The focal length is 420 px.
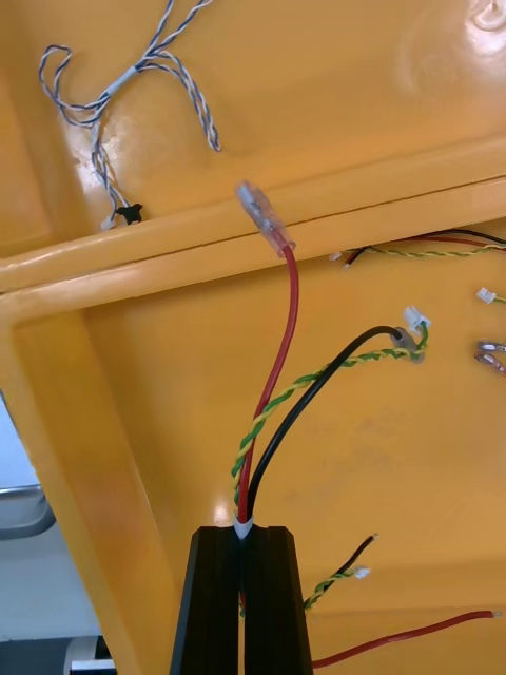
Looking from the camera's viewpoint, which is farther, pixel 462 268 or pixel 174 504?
pixel 174 504

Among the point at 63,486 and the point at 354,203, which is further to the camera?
the point at 63,486

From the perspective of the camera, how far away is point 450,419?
258 millimetres

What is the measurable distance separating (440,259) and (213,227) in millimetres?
134

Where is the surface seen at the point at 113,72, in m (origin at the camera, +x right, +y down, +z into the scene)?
(-0.071, -0.144, 0.223)

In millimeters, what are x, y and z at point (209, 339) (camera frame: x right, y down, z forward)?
(-22, 1, 262)

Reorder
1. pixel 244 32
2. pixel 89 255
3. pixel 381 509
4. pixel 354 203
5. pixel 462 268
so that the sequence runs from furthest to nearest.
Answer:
1. pixel 381 509
2. pixel 462 268
3. pixel 244 32
4. pixel 89 255
5. pixel 354 203

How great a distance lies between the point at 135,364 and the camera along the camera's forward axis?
0.898 feet

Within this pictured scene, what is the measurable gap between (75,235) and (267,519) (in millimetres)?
230

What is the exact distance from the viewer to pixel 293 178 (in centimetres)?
22.9

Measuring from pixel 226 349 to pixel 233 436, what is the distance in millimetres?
61

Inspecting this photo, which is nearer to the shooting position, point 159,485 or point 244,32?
point 244,32

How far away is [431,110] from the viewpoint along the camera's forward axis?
0.211m

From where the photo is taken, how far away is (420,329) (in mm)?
240

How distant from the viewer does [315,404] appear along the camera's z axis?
10.48 inches

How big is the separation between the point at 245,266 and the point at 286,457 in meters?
0.151

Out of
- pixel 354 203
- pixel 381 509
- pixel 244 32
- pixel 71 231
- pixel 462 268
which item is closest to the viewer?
pixel 354 203

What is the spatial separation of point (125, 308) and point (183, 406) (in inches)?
2.94

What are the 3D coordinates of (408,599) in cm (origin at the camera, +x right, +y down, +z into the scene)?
(12.0, 19.2, 30.0)

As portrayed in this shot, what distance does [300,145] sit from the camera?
0.733 feet

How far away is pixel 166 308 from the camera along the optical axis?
10.23 inches

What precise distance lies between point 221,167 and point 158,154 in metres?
0.037

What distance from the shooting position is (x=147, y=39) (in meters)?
0.217
